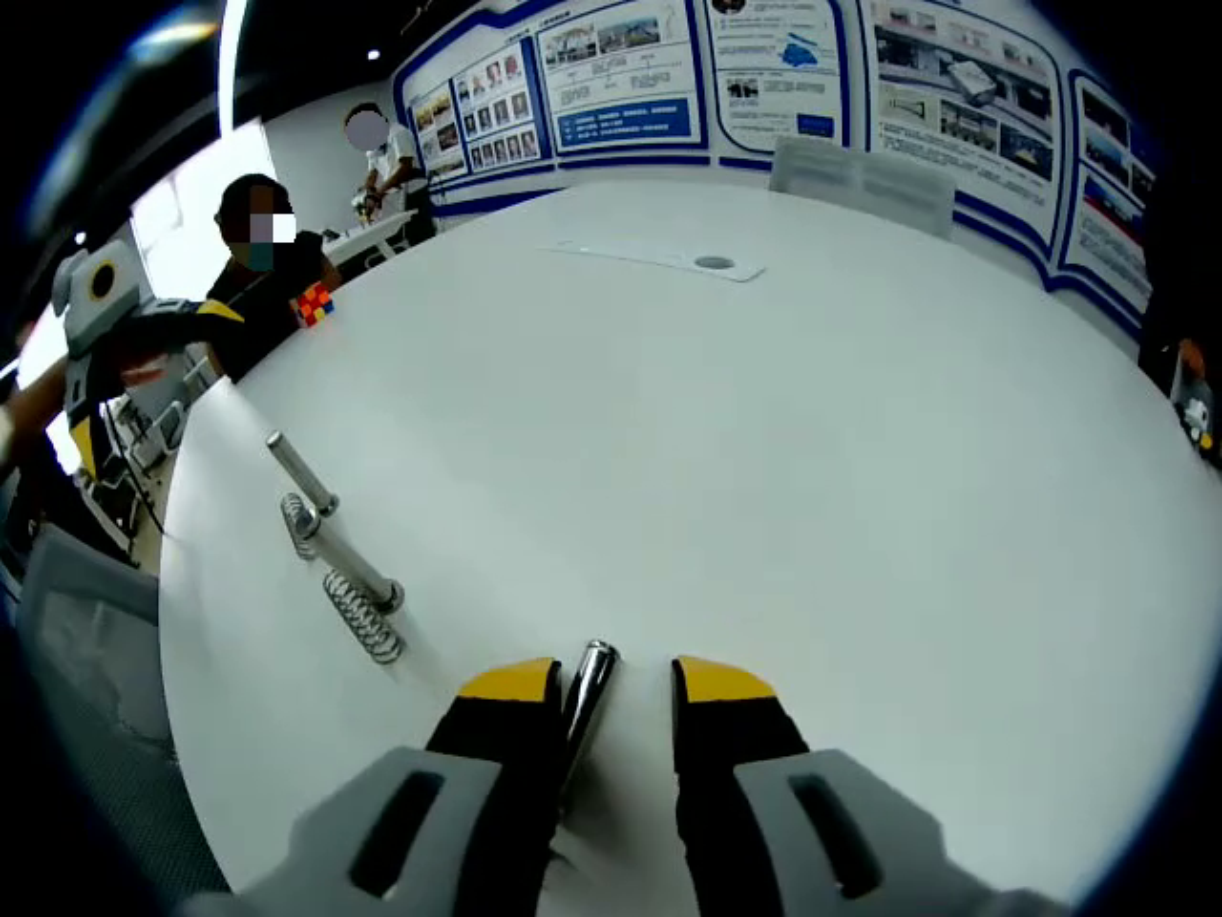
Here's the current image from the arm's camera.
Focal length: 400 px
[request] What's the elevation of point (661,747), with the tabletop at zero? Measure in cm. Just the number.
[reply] 0.0
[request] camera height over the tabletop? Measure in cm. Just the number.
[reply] 13.4
